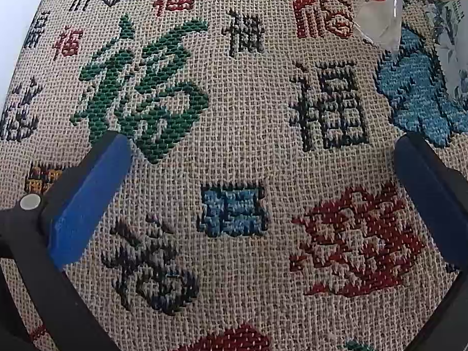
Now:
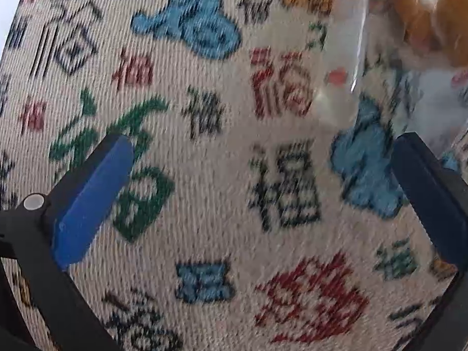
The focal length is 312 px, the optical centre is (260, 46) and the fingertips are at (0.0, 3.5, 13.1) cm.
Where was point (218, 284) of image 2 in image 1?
[249, 213]
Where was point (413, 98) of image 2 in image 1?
[454, 22]
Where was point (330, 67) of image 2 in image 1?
out of view
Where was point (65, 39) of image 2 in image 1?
out of view
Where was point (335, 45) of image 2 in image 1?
out of view
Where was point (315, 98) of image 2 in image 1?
[357, 22]
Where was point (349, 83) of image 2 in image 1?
[390, 2]
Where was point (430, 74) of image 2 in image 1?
out of view
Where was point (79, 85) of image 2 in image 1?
[118, 14]
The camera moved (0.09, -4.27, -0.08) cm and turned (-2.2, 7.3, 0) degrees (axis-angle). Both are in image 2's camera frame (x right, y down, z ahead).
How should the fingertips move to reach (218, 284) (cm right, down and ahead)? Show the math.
Match in image 1: (249, 213)
Lens distortion: too large to triangulate
Estimated depth ≈ 9.9 cm
Right of the camera ≈ -1.7 cm
Down from the camera ≈ 9.7 cm
Offset = (right, down, depth) - fingertips = (-1.7, 9.7, 9.9) - (0.0, 3.5, 13.1) = (-1.7, 6.2, -3.2) cm
Between the fingers? no
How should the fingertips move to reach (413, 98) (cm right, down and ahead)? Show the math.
Match in image 1: (454, 22)
Lens distortion: too large to triangulate
Estimated depth ≈ 14.0 cm
Right of the camera ≈ 7.5 cm
Down from the camera ≈ 2.6 cm
Offset = (right, down, depth) - fingertips = (7.5, 2.6, 14.0) - (0.0, 3.5, 13.1) = (7.5, -0.9, 0.9) cm
Between the fingers? no
